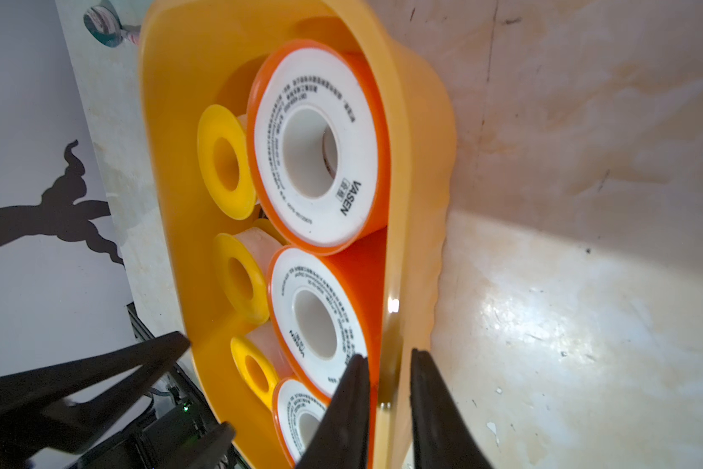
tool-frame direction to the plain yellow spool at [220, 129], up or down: up
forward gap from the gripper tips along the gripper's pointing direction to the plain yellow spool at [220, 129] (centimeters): 9
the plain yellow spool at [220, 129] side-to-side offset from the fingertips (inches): left by 4
